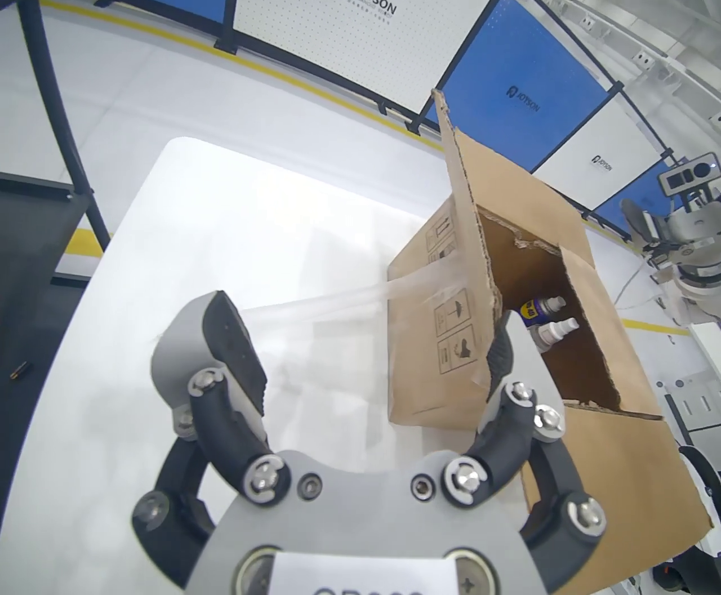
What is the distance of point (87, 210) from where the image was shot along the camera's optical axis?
0.518 metres

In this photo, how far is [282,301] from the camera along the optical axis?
0.335 m

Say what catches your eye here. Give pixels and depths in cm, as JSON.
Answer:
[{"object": "blue-and-yellow spray can", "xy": [539, 307], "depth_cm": 41.1}, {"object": "white spray bottle", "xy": [555, 330], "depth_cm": 34.7}]

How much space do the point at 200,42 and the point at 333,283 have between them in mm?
2267

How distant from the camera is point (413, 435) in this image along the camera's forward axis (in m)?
0.322

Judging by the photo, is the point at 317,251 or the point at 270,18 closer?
the point at 317,251

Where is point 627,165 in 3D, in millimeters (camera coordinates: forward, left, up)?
(2819, -2967, 1511)

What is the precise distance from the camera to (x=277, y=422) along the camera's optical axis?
26.7 cm

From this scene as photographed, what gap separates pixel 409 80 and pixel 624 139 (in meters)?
2.392

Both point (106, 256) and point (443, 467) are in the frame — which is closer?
point (443, 467)

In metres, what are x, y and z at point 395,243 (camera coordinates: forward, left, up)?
(0.487, -0.053, 0.099)

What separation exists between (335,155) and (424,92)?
109.2cm

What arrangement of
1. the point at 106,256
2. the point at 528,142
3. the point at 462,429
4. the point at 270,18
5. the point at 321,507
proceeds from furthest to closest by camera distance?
1. the point at 528,142
2. the point at 270,18
3. the point at 462,429
4. the point at 106,256
5. the point at 321,507

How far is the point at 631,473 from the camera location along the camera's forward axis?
21.5cm

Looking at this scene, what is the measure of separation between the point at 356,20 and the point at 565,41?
1552 mm

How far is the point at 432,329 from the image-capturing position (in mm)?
286

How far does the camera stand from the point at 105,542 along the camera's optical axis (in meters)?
0.174

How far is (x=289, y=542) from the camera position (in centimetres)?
5.0
